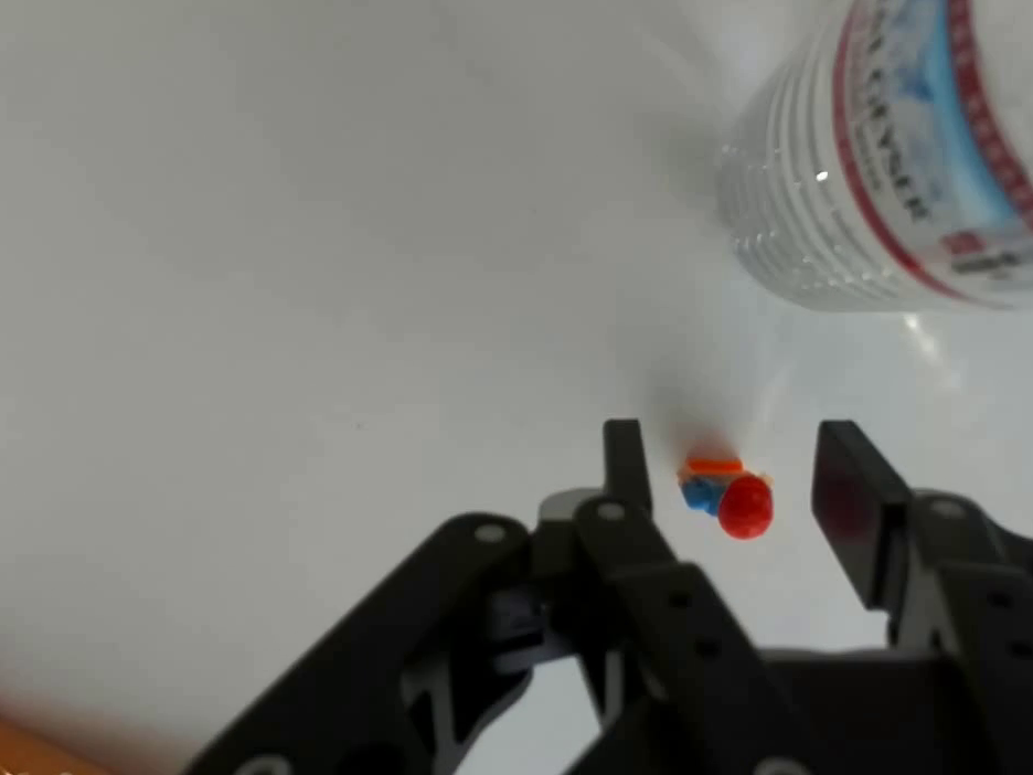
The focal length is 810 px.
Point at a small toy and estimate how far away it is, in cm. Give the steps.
Position in the image: (725, 491)
Opposite edges: (711, 515), (745, 468)
Size in the image = sqrt((745 - 711)^2 + (515 - 468)^2) = 58 px
Physical size ≈ 1.5 cm
Depth = focal length * physical size / size in the image = 810 * 1.5 / 58 = 20.9 cm
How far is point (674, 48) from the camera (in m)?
0.21
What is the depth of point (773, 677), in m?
0.08
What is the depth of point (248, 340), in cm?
21.4
